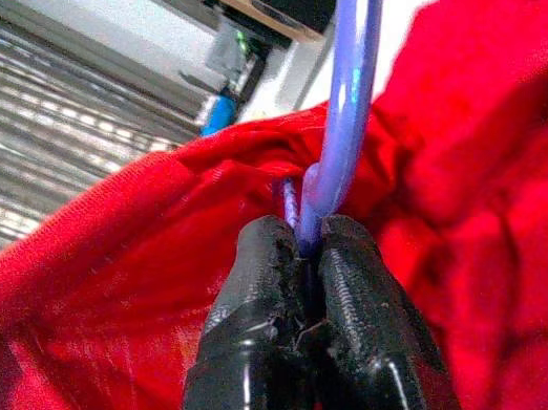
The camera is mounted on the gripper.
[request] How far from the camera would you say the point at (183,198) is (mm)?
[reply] 131 mm.
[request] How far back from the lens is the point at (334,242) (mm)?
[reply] 76 mm.
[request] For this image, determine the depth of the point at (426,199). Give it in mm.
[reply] 198 mm.
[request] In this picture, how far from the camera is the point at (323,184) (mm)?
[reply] 65 mm.
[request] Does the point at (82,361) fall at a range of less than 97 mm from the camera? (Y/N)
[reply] N.
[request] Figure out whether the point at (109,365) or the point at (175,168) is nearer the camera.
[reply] The point at (175,168).
